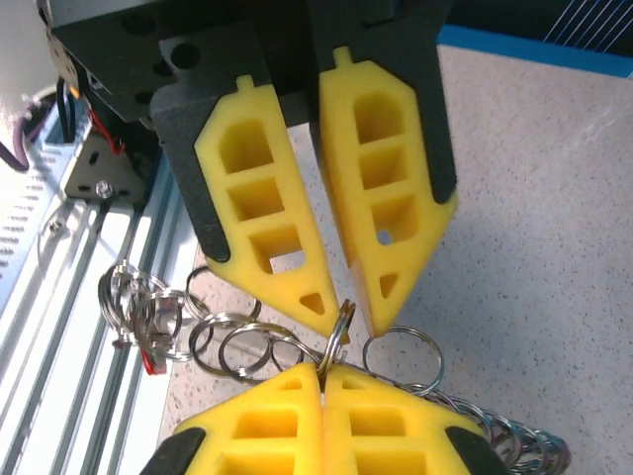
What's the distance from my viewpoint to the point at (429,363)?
about 33.2 cm

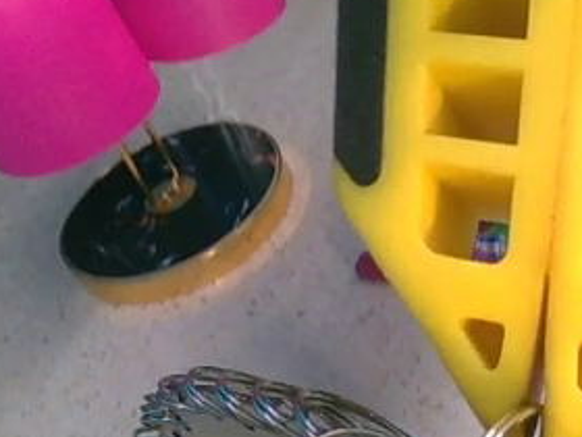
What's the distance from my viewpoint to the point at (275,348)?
about 44.0 cm

